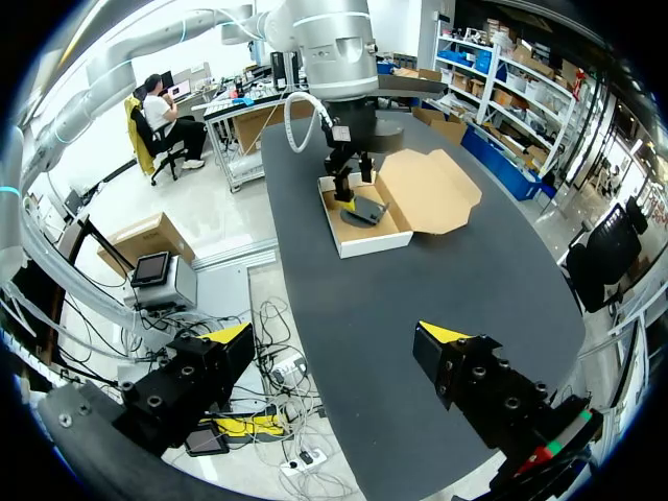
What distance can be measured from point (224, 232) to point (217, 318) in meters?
0.674

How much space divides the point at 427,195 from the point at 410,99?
293.2 cm

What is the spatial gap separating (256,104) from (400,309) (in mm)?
1476

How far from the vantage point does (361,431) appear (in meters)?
0.235

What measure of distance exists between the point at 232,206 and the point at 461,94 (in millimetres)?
3756

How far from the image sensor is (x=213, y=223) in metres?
1.459

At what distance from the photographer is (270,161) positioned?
1.976 feet

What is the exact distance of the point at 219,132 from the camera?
201.0 centimetres

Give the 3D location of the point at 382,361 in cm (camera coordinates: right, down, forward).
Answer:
(7.0, 16.8, 29.8)

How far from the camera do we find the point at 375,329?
329mm

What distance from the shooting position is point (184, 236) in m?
1.396

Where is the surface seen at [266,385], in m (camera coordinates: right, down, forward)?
(-0.319, 0.617, 0.835)

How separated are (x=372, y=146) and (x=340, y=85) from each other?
0.334ft

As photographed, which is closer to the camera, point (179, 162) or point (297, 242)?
point (297, 242)

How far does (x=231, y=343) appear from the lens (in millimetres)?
80

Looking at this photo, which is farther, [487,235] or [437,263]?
[487,235]

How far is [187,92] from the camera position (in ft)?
5.986

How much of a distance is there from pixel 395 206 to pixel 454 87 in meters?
3.505

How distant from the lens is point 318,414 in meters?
0.799

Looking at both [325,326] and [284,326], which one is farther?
[284,326]

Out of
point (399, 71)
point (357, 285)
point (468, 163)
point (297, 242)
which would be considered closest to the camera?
point (357, 285)

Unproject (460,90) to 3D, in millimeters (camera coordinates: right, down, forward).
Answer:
(1856, -2394, 2219)

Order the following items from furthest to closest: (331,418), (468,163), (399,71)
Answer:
(399,71)
(468,163)
(331,418)
